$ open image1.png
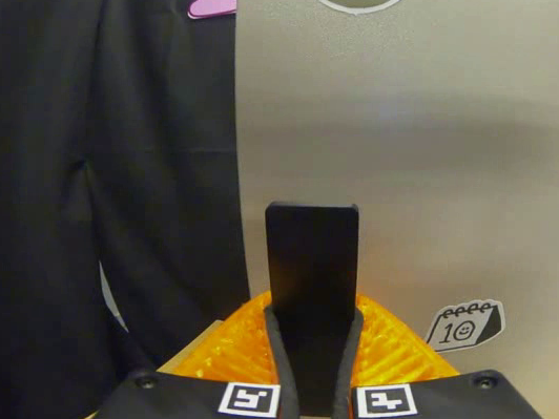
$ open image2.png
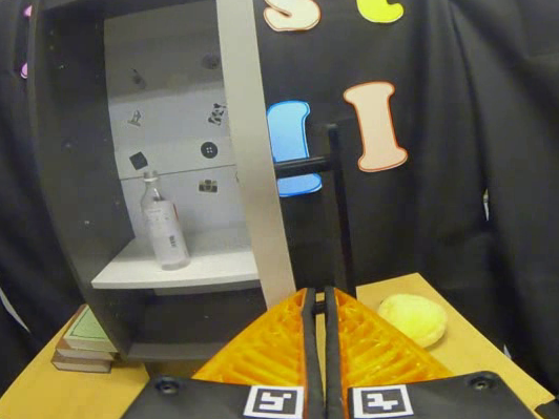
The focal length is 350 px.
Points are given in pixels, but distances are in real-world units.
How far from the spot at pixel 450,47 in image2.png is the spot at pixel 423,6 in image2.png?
About 216 mm.
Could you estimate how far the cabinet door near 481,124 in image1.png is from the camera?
Roughly 114 mm from the viewpoint.
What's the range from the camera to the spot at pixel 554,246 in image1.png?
123 mm, roughly.
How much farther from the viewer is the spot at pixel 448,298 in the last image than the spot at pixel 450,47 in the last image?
Around 179 mm, I think.
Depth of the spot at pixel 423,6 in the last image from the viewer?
891 mm or so.
